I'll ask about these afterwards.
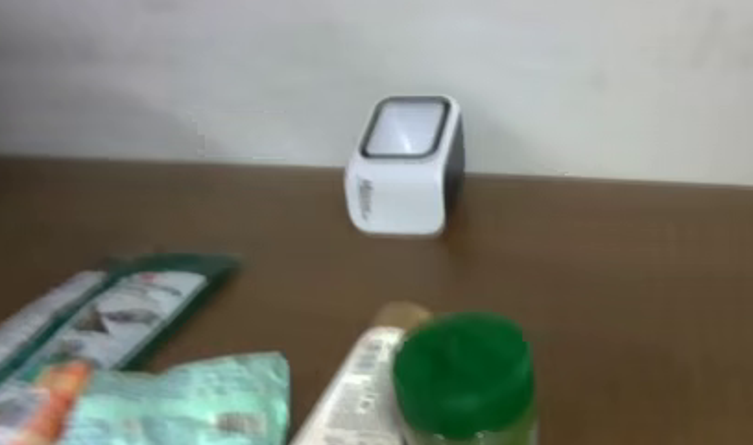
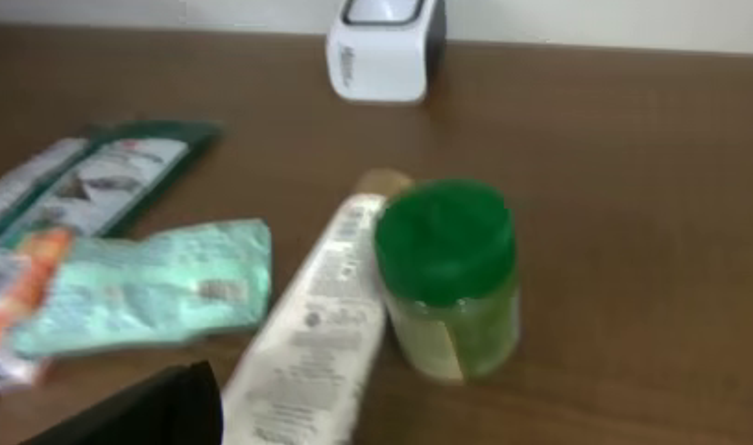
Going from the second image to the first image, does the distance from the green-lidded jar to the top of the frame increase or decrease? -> increase
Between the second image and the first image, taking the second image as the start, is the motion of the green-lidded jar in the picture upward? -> no
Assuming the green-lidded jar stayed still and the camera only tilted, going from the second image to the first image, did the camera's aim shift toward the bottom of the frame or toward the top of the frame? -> toward the top of the frame
